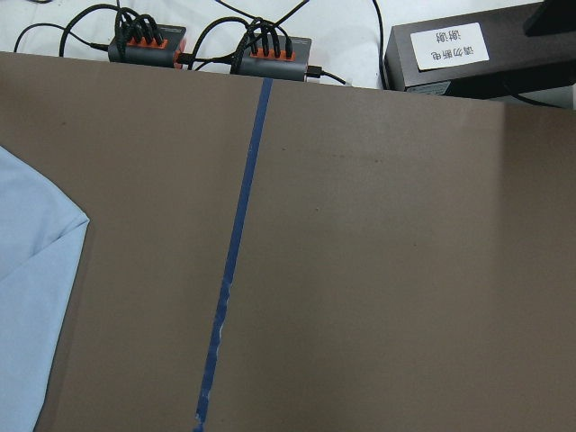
Depth reading at the spot at (230,398) in cm? Answer in JSON.
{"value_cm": 38.5}
how far away is the spot at (323,57) from the camera in this shot
Give it in cm. Answer in JSON.
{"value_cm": 56.3}
Looking at this photo, what's the depth of the spot at (127,16) in cm? Answer in JSON.
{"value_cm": 52.5}
Checking: how far is the spot at (454,271) from my camera right now in cm? Answer in JSON.
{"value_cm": 39.4}
